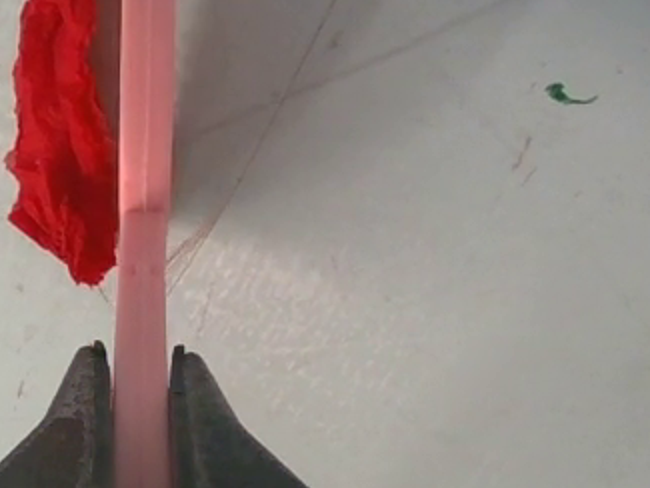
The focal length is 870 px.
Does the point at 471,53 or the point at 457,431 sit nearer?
the point at 471,53

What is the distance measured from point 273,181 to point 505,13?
0.081 metres

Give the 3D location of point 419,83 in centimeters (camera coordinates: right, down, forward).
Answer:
(2.5, -4.5, 25.5)

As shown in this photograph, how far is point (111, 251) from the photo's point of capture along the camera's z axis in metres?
0.274

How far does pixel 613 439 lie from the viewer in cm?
26.4

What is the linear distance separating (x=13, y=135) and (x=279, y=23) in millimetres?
105

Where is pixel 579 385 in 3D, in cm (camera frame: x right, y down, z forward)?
(7.0, 4.0, 26.3)

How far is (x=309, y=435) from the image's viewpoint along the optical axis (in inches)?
11.41

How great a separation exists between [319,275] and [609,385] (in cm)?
8.8

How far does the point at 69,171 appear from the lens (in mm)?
268

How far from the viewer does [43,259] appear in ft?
0.989

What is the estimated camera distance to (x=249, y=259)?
28.0 cm

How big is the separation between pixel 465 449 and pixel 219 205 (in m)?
0.108

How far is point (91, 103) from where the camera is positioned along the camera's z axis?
262mm

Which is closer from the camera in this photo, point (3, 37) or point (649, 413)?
point (649, 413)

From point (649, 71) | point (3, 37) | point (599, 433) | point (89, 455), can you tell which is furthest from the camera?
point (3, 37)

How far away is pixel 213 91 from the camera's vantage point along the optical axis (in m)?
0.271
